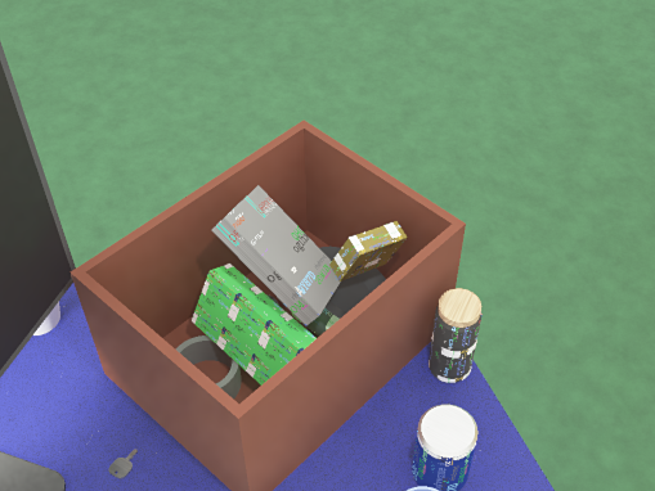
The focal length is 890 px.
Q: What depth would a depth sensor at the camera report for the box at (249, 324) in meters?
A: 1.179m.
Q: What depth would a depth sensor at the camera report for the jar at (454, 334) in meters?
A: 1.161m.
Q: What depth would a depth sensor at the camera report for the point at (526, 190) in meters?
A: 2.458m.
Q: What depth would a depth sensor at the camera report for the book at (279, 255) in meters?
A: 1.142m.
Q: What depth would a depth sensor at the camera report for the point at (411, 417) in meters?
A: 1.216m.
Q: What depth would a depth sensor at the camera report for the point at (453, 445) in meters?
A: 1.063m.
